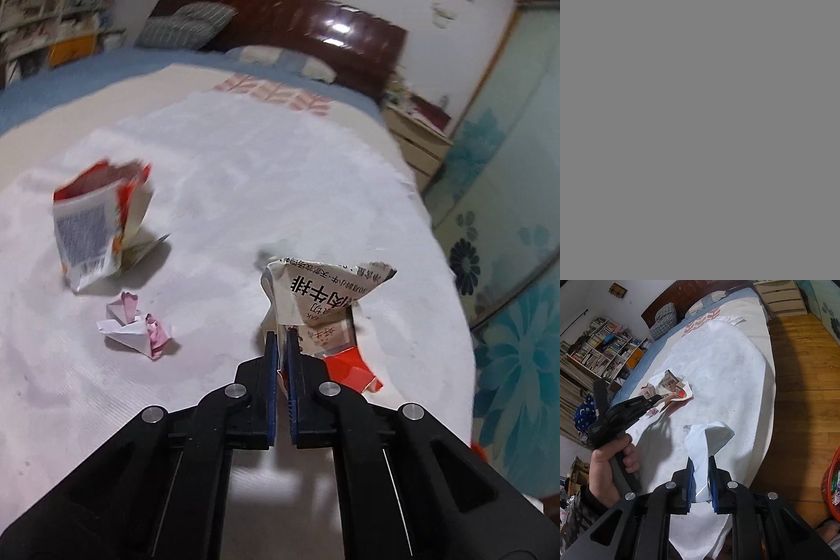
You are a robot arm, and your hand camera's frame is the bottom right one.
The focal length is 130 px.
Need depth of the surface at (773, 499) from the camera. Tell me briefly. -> The camera depth at the surface at (773, 499) is 5.8 centimeters.
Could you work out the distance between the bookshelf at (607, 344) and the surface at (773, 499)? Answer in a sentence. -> The surface at (773, 499) lies at a distance from the bookshelf at (607, 344) of about 315.5 centimeters.
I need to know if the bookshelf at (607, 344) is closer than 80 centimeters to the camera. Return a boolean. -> False
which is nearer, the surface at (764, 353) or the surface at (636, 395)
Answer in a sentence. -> Between the surface at (636, 395) and the surface at (764, 353), the nearer to the camera turns out to be the surface at (764, 353).
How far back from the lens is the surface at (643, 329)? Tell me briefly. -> The depth of the surface at (643, 329) is 216.4 centimeters.
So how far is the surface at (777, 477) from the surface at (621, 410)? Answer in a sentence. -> Measured in 3D, the distance from the surface at (777, 477) to the surface at (621, 410) is 66.1 centimeters.
